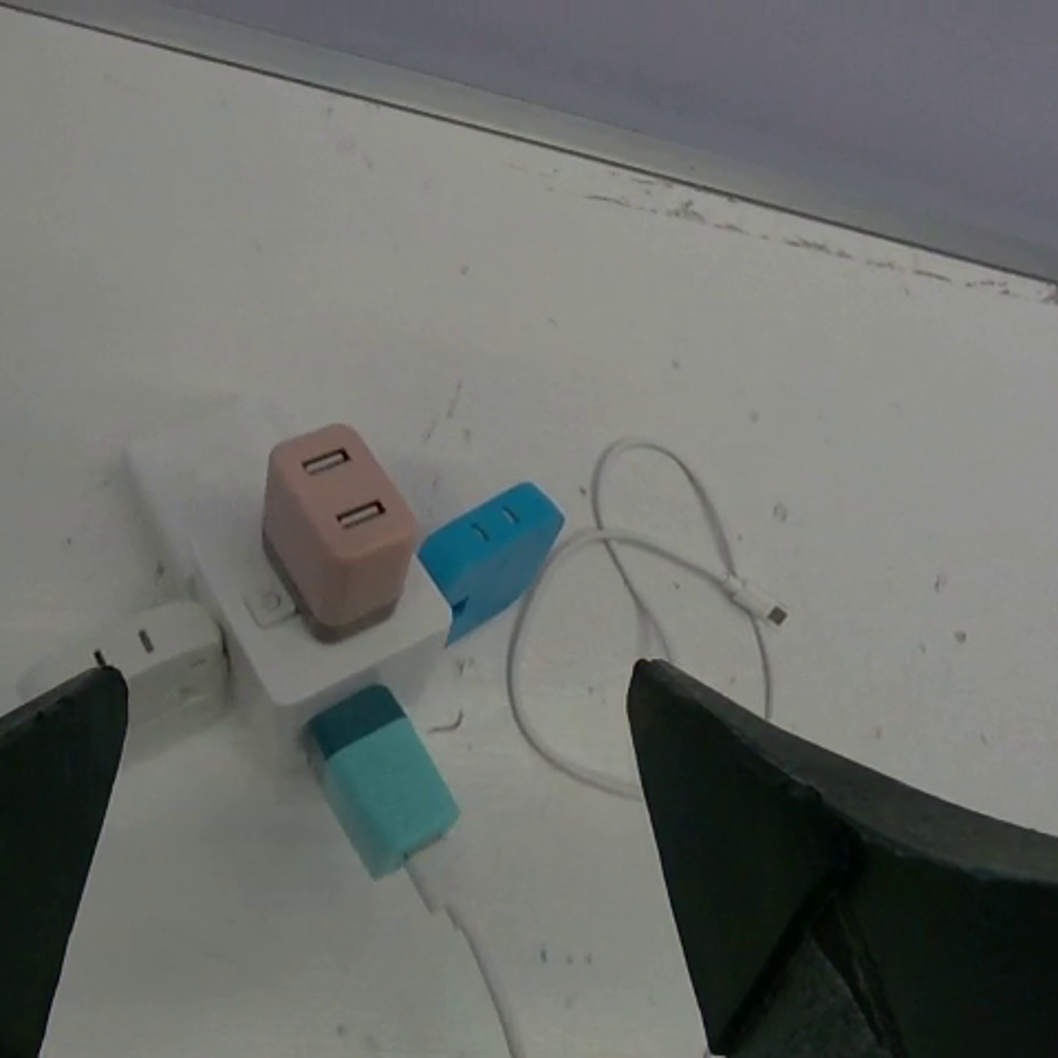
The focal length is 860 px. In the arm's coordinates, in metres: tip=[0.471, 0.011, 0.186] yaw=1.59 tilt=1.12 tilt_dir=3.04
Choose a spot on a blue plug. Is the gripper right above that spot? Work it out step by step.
Blue plug: at (483, 556)
Where the gripper would land: (310, 711)
Gap right in the picture ≈ 0.053 m
Gap up in the picture ≈ 0.049 m
Picture right, in the arm's axes = (cos(yaw), sin(yaw)) = (cos(1.59), sin(1.59)) = (-0.019, 1.000)
Picture up, in the arm's axes = (-sin(yaw), cos(yaw)) = (-1.000, -0.019)
Move = gap right * picture right + gap up * picture up = 0.053 * (-0.019, 1.000) + 0.049 * (-1.000, -0.019) = (-0.050, 0.052) m
Goal = tip + move = (0.471, 0.011) + (-0.050, 0.052) = (0.421, 0.063) m
Distance to move = sqrt((-0.050)^2 + 0.052^2) = 0.072 m
Lined up (within 0.02 m)? 0.072 >= 0.02, so no
